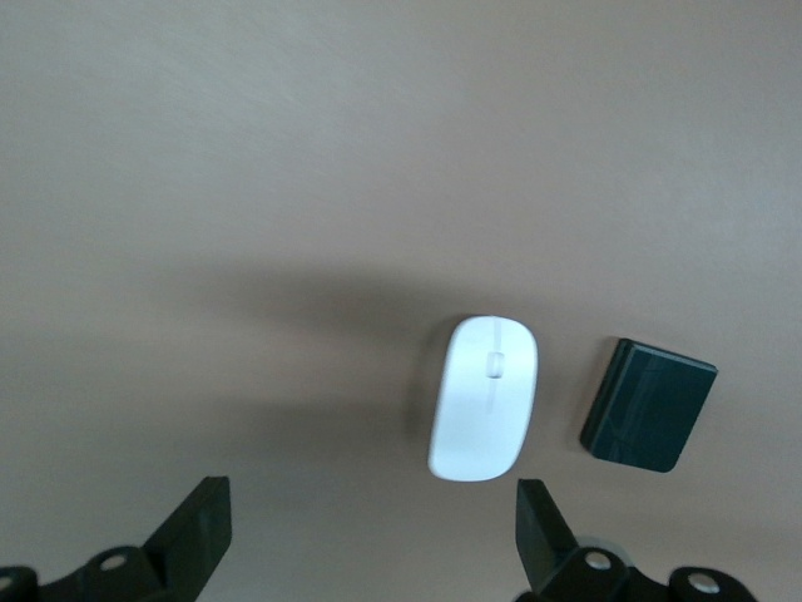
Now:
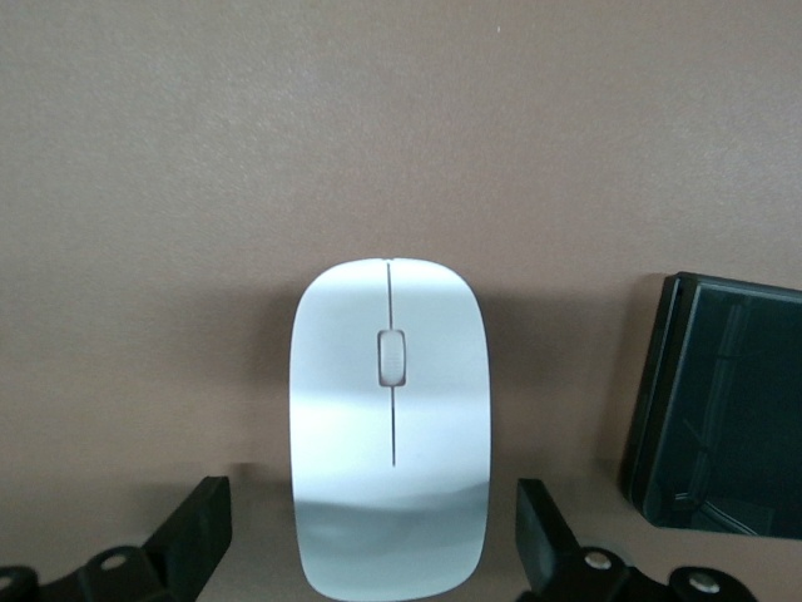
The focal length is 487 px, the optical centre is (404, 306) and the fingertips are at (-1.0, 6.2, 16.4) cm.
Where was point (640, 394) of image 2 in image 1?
[596, 398]
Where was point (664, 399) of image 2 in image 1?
[605, 405]
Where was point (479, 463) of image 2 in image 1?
[522, 419]
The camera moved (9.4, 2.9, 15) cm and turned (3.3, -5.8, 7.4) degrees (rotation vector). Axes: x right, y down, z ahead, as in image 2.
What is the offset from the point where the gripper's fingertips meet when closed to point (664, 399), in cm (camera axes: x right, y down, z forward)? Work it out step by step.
Same point in image 1: (605, 405)
Lens distortion: small, but the point shifts too little to triangulate reliably
Depth ≈ 15.7 cm
Right of the camera = (x - centre x) * depth / focal length = (664 - 404) * 15.7 / 487 = 8.4 cm
Down from the camera = (y - centre y) * depth / focal length = (399 - 306) * 15.7 / 487 = 3.0 cm
From the fingertips = (right, down, depth) - fingertips = (8.4, 3.0, 15.7) - (-1.0, 6.2, 16.4) = (9.4, -3.2, -0.7) cm
Would the fingertips close on that exact spot? no
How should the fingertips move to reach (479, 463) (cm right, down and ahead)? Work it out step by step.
Same point in image 1: (522, 419)
Lens distortion: small
With the camera's turn undone = (522, 419) rotated by (-3.3, 5.8, -7.4) degrees = (594, 433)
Parallax in x = 594 - 479 = 115 px
Pixels from centre = 594 - 404 = 190 px
Depth = (focal length * move right - pixels from centre * move ahead) / parallax = (487 * 9.4 - 190 * 15) / 115 = (4577.8 - 2850) / 115 = 1727.8 / 115 = 15.0 cm
Right of the camera = (x - centre x) * depth / focal length = (479 - 404) * 15.0 / 487 = 2.3 cm
Down from the camera = (y - centre y) * depth / focal length = (463 - 306) * 15.0 / 487 = 4.8 cm
From the fingertips = (right, down, depth) - fingertips = (2.3, 4.8, 15.0) - (-1.0, 6.2, 16.4) = (3.3, -1.4, -1.4) cm
Would the fingertips close on that exact spot? maybe
